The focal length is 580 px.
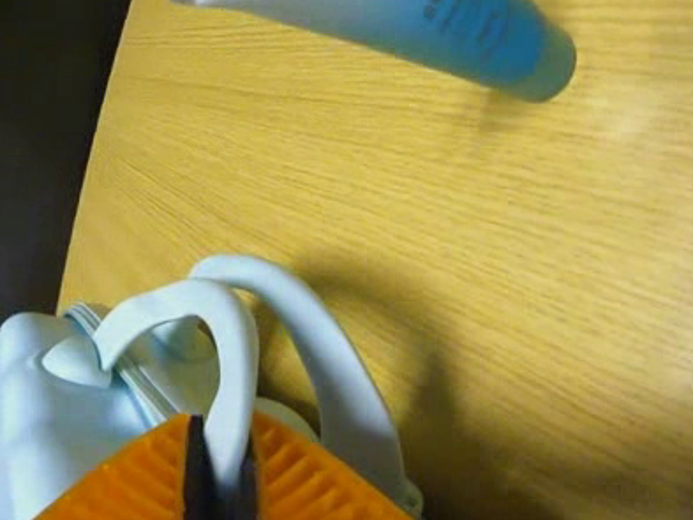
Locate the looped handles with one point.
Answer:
(226, 335)

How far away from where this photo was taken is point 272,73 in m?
0.297

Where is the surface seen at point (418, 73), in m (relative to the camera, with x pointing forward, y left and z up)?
(0.220, -0.032, 0.085)

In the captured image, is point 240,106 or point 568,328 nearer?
point 568,328

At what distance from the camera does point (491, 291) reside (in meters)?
0.192

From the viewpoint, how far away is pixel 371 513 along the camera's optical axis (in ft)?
0.330

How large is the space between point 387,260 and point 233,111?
0.161 m

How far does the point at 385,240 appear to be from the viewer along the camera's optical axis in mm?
231

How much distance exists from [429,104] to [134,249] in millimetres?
289

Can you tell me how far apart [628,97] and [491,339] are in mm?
100

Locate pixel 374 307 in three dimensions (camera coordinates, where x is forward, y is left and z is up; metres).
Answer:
(0.231, -0.012, -0.022)

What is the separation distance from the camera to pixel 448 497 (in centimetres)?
19.3

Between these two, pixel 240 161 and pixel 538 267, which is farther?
pixel 240 161

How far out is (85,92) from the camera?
0.530 metres

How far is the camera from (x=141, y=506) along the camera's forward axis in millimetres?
95

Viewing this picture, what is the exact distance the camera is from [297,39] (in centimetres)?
28.2

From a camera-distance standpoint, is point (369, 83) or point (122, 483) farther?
point (369, 83)

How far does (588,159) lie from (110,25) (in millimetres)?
544
